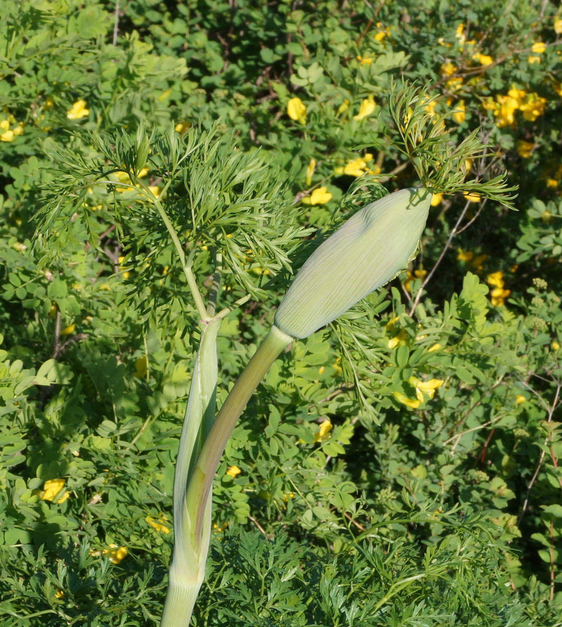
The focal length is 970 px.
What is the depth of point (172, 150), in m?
0.544
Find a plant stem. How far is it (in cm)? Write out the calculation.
Pixel: (226, 426)
Edges: (193, 545), (273, 325)
Span in pixels = sqrt((273 - 193)^2 + (545 - 325)^2) = 234 px
Actual span ≈ 11.5 cm
Depth = focal length * actual span / span in pixels = 970 * 11.5 / 234 = 47.7 cm
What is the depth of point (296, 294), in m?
0.466
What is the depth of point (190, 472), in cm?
49.2
